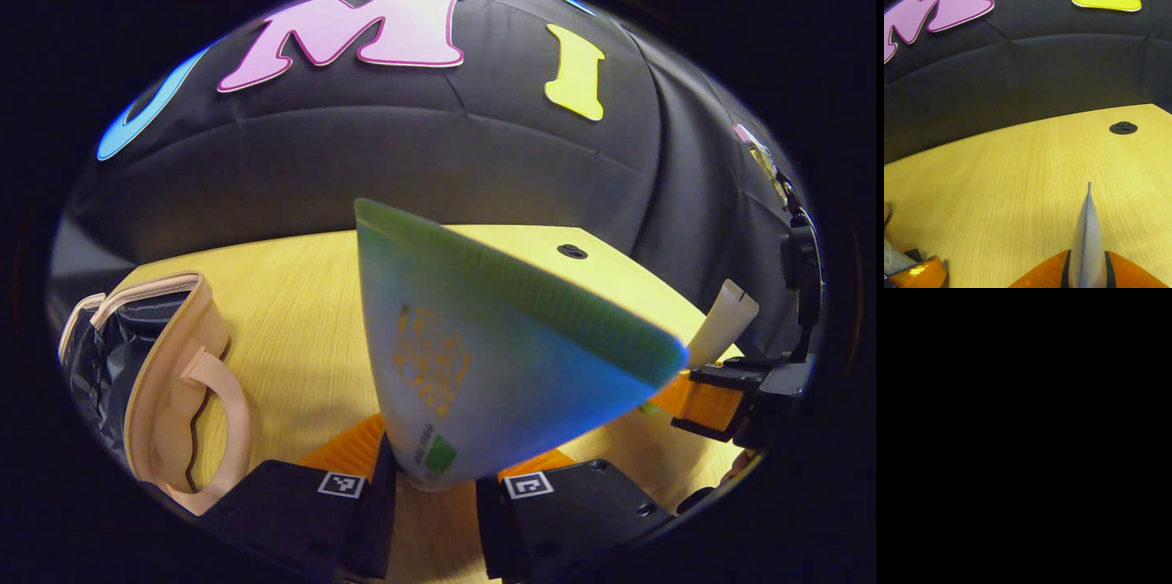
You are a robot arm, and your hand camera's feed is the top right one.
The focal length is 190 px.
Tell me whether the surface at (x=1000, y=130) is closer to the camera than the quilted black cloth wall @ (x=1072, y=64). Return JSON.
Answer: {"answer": false}
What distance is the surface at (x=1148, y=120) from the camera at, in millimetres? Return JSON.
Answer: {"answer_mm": 341}
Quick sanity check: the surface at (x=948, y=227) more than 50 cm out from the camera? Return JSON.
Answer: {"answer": false}
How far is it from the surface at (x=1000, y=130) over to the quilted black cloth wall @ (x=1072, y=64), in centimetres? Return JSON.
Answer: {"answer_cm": 24.6}
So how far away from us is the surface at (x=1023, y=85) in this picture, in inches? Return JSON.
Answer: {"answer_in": 16.4}
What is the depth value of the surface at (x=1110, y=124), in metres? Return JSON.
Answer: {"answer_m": 0.362}
